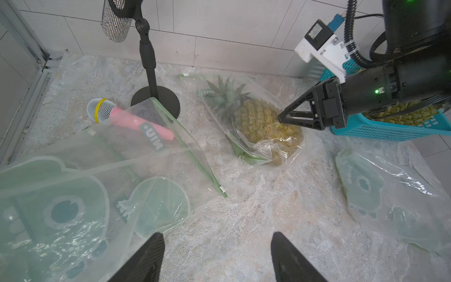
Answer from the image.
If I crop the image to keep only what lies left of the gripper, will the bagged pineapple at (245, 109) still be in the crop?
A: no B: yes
A: no
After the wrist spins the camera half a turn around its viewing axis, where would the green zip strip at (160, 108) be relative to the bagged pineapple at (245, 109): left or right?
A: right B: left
A: right
